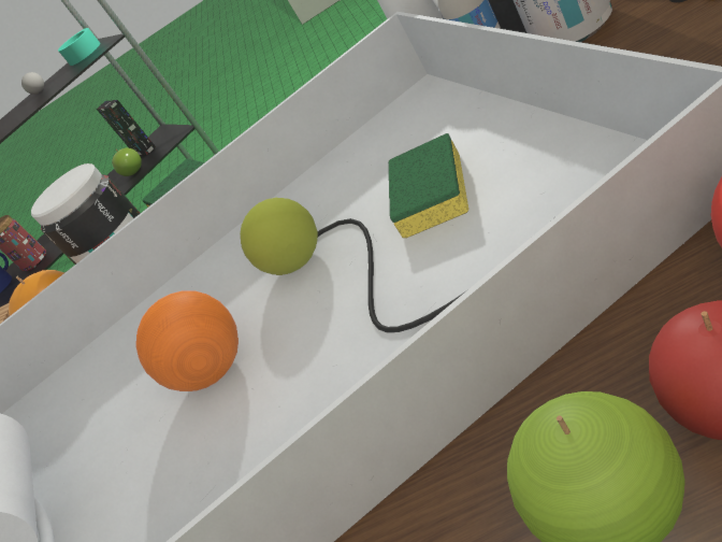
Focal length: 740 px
[request] Please compute the straight-line distance between the sponge at x=427, y=186 and the spot at pixel x=572, y=414. [centimeters] Digits only.
[reply] 29.0
[request] Please compute the straight-line distance between the spot at pixel x=251, y=311 and the spot at pixel x=417, y=127. [centimeters] Digits only.
[reply] 23.9
[request] Please compute the straight-line distance between the spot at pixel x=303, y=282 and the spot at pixel x=517, y=238. [centimeters] Digits only.
[reply] 18.6
[request] Please compute the straight-line distance between the spot at pixel x=117, y=66 and the spot at pixel x=370, y=110. [centimeters] Digits only.
[reply] 161.0
[request] Find the depth of the sponge at x=427, y=186. [centimeters] Digits only.
[reply] 57.8
